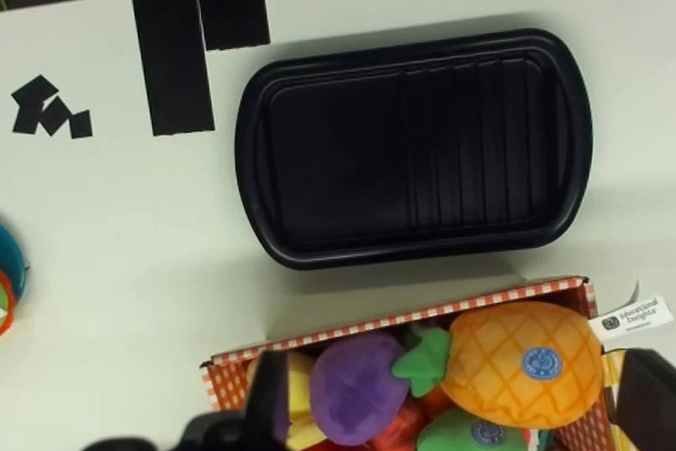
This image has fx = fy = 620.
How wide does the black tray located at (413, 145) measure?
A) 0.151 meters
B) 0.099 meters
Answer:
A
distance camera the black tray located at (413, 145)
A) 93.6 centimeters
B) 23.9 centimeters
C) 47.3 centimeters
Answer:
C
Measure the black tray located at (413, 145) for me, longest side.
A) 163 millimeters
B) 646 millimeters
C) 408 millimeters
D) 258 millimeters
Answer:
D
